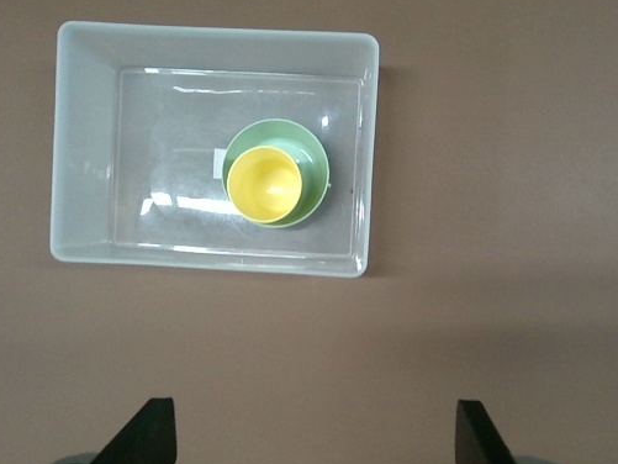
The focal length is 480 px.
the yellow cup side relative to gripper (left/right):
Left.
the mint-green bowl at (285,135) left/right of gripper:
Left.
the mint-green bowl depth along approach from the fingertips:
407 mm.
the yellow cup ahead of fingertips along the gripper's axis:
356 mm.
